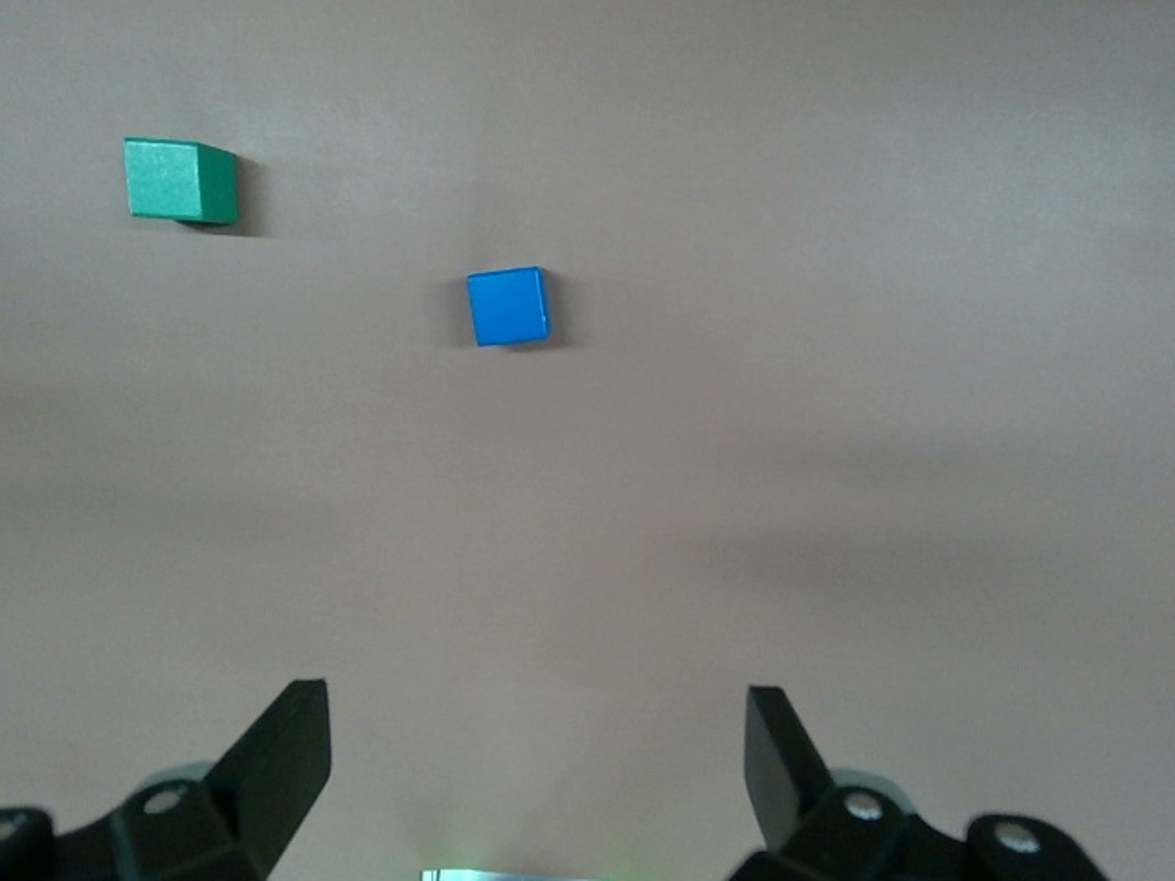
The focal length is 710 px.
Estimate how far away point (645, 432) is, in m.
0.56
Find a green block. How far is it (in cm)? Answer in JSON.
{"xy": [182, 178], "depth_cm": 46.4}
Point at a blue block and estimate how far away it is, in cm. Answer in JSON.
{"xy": [509, 305], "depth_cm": 48.8}
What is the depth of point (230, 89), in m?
0.50
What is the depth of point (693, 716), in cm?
61.7
